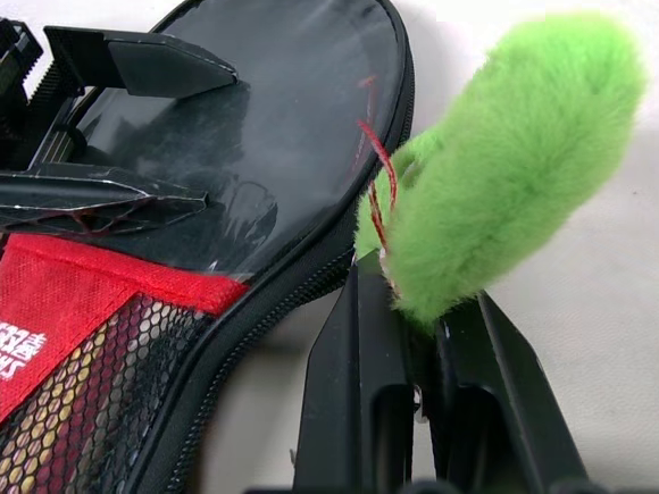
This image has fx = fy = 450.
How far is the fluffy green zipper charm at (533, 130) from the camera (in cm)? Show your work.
Physical size ≈ 4.7 cm
Edges: (392, 283), (627, 30)
Size in pixels = sqrt((627 - 392)^2 + (283 - 30)^2) = 345 px
Depth = focal length * physical size / size in pixels = 450 * 4.7 / 345 = 6.1 cm
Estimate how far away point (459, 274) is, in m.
0.063
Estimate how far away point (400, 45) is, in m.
0.155
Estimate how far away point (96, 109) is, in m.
0.201
